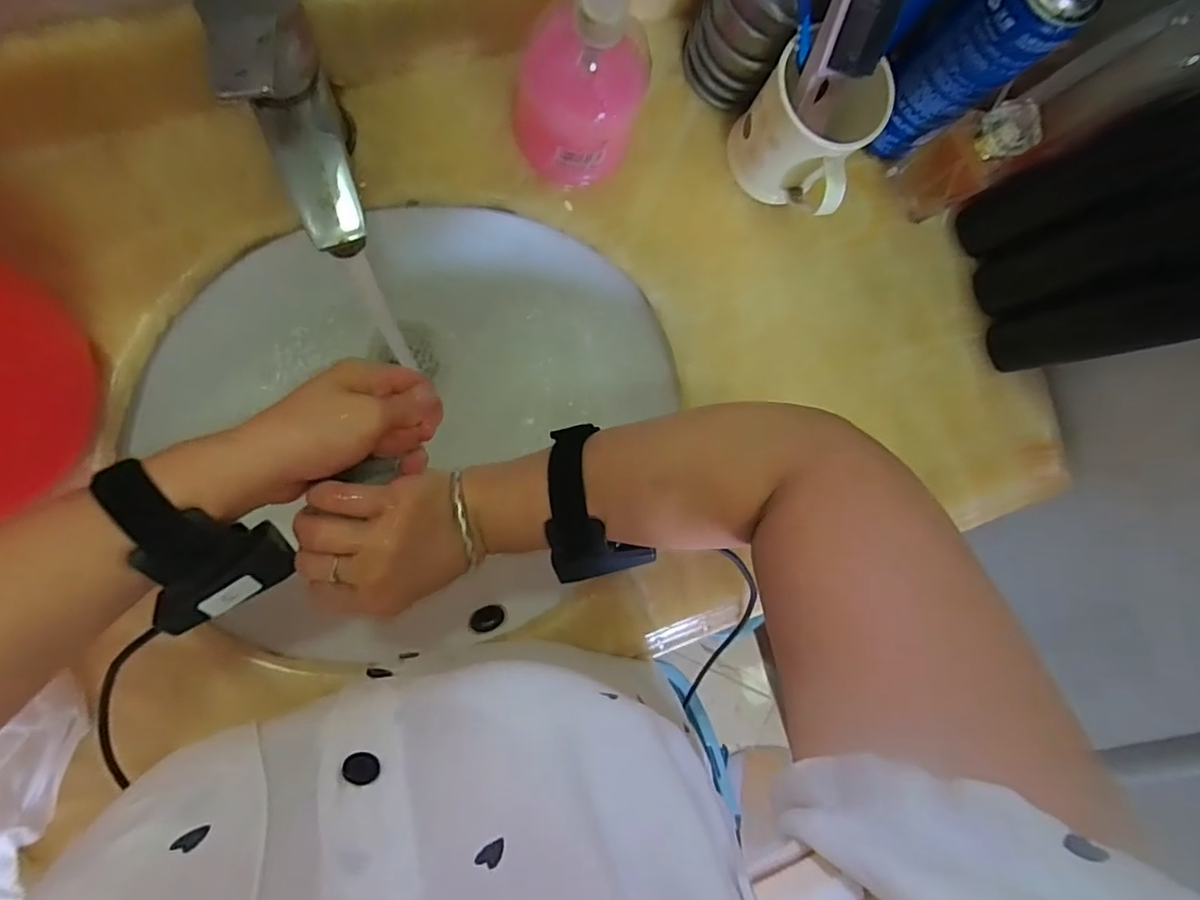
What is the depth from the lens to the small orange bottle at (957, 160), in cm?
44.7
